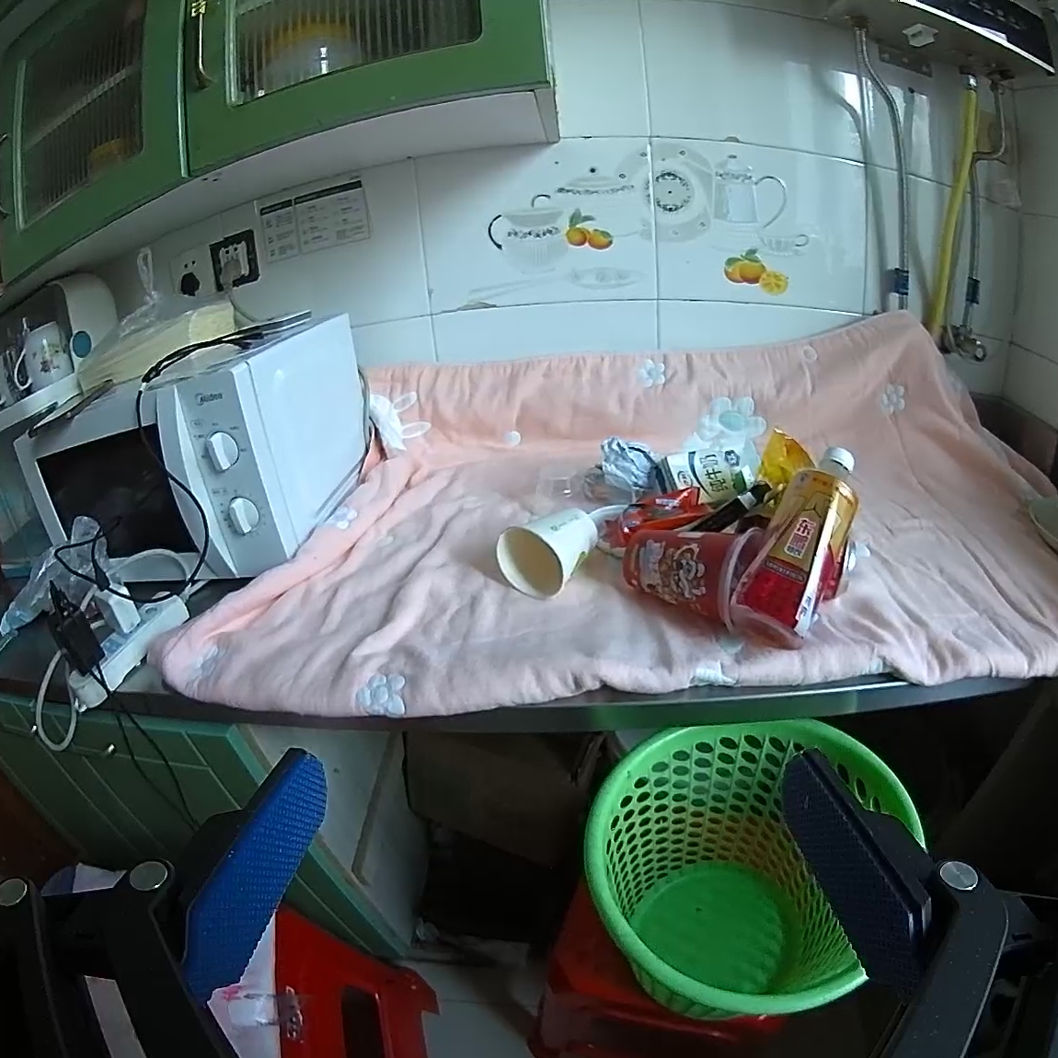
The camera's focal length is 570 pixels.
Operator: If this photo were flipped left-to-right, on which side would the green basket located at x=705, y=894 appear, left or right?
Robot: Left.
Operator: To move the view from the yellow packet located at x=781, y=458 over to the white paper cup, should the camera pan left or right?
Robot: Left.
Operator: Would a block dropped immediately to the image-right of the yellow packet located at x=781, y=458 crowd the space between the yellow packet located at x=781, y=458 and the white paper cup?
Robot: No.
